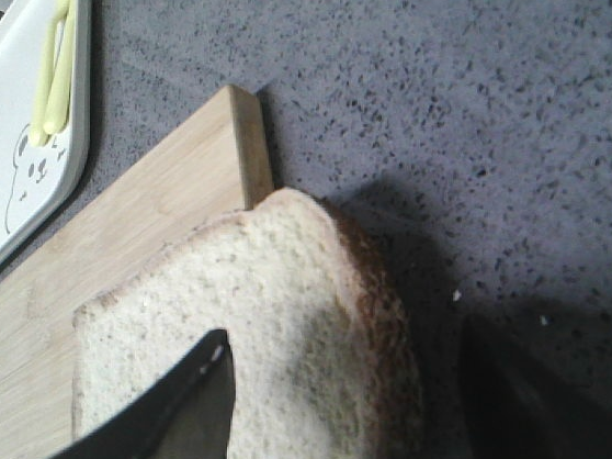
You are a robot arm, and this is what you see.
Query: Using the wooden board located at (207, 169) as the origin, is the bread located at (283, 273) up or down along the image's vertical axis?
A: down
B: up
Result: A: down
Query: Tell me: right or left, which way does the wooden board located at (207, 169) have to move to be centred across the width of the photo?
A: right
B: left
Result: A: right
Query: Which lateral direction increases the gripper's distance from the bread located at (283, 273)?
A: right
B: left
Result: A: right
Query: If the robot picked up the wooden board located at (207, 169) and set it down at the bread located at (283, 273), would the object move farther from the camera or closer to the camera?
A: closer
B: farther
Result: A: closer
